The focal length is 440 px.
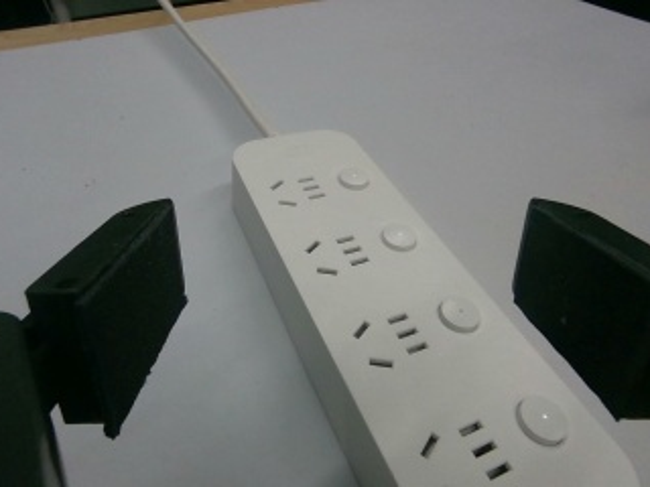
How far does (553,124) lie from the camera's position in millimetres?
337

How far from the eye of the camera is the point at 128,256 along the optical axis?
7.9 centimetres

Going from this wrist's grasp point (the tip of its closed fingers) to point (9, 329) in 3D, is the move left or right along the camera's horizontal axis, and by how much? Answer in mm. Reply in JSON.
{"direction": "left", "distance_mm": 52}

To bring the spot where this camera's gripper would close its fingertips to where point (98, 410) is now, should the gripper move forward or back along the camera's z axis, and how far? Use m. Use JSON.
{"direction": "back", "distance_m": 0.036}

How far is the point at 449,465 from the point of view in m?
0.12

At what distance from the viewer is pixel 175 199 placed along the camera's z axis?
0.779 ft

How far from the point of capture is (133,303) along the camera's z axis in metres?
0.08

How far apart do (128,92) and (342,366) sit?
0.894 feet

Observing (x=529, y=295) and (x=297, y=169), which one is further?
(x=297, y=169)

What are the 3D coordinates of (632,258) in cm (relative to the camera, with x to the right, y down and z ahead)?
(5.4, 0.3, 7.7)

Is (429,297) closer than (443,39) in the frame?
Yes

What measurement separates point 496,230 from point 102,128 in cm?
24.9

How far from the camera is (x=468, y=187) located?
26.9 centimetres

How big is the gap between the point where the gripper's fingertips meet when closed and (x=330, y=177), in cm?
10.8

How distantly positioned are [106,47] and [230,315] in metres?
0.30

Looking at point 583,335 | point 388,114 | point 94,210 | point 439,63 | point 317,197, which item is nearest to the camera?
point 583,335

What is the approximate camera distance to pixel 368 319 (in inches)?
6.15

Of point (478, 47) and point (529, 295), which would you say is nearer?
point (529, 295)

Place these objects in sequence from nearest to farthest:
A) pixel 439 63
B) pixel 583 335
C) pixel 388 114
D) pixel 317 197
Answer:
1. pixel 583 335
2. pixel 317 197
3. pixel 388 114
4. pixel 439 63

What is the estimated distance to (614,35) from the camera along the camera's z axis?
0.50 meters

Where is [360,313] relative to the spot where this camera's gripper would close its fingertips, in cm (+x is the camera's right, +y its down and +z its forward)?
(0.9, 2.9, 4.9)

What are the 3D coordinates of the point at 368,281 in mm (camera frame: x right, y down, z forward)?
(17, 14, 168)

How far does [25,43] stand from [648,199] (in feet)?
1.60

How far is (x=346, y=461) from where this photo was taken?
0.15 meters

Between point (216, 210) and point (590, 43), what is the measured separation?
462mm

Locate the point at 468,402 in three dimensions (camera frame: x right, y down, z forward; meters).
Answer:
(0.044, 0.049, 0.137)

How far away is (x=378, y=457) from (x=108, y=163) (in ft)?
0.72
